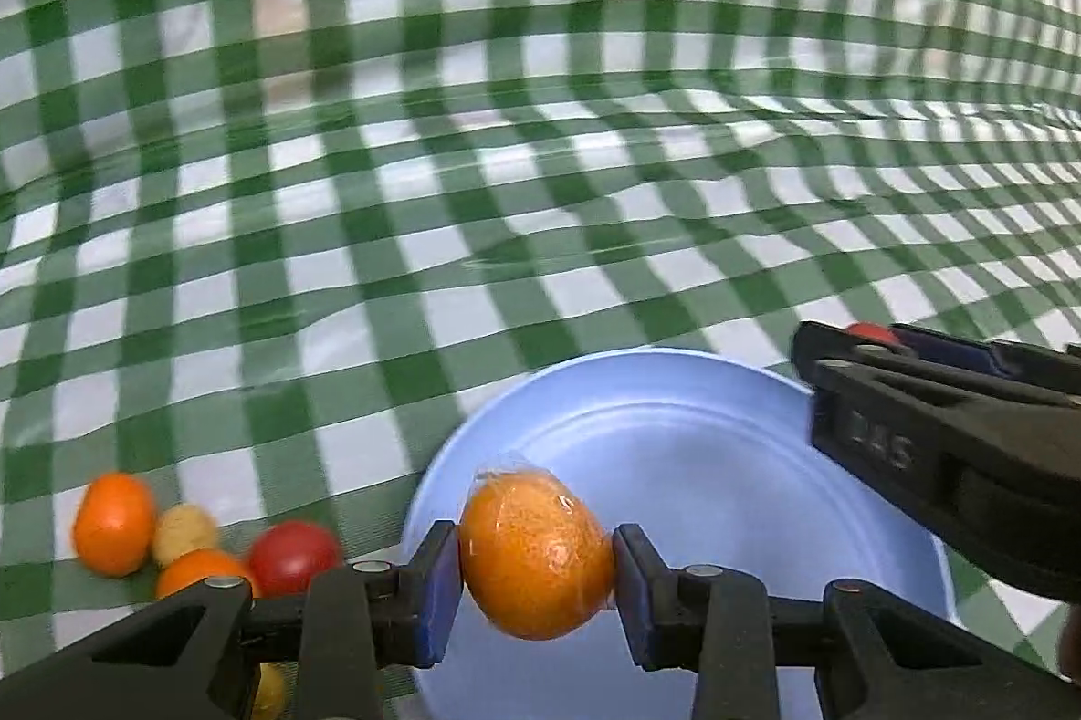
**Question:** What is the depth of the orange located at (537, 558) relative to the plate located at (694, 447), as seen from the camera: closer or farther?
**Answer:** closer

**Question:** In this gripper camera view, is the orange located at (537, 558) too wide to fit between fingers that open to 0.51 inches? True or false?
**Answer:** True

